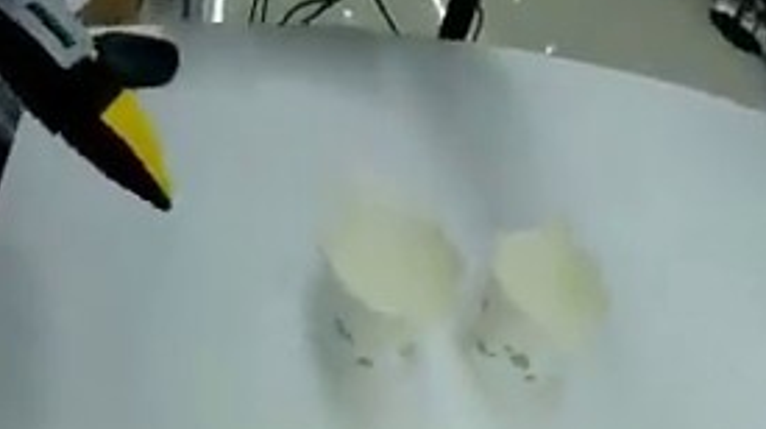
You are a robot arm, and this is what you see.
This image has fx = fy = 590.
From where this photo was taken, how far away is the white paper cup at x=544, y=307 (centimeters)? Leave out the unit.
30.5

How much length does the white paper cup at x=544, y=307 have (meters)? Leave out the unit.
0.095

